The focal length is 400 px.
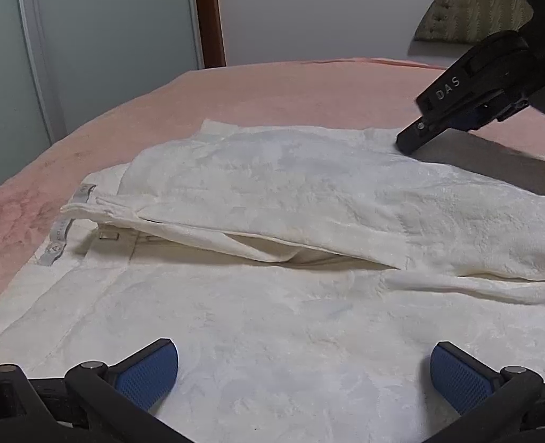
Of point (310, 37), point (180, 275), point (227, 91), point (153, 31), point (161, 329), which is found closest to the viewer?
point (161, 329)

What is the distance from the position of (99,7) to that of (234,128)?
2.736ft

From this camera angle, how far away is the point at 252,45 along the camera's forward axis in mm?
1461

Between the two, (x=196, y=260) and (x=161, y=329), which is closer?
(x=161, y=329)

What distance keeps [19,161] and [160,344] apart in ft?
2.565

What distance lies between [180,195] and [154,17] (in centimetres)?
119.5

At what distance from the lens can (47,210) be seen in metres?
0.277

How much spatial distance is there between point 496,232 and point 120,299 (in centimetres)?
17.9

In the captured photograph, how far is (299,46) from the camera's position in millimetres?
1411

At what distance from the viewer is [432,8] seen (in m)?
1.145

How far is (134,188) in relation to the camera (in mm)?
223

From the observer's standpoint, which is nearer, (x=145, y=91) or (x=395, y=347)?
(x=395, y=347)

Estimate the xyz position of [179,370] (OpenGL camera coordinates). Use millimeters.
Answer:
(-37, -56, -142)

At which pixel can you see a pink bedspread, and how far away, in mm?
[260, 97], 478 mm

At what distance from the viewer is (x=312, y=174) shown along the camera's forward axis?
20.3cm

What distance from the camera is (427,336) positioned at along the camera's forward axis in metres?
0.142

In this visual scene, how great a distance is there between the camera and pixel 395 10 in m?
1.225

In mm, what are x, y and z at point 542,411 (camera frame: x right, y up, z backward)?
(66, -46, -72)
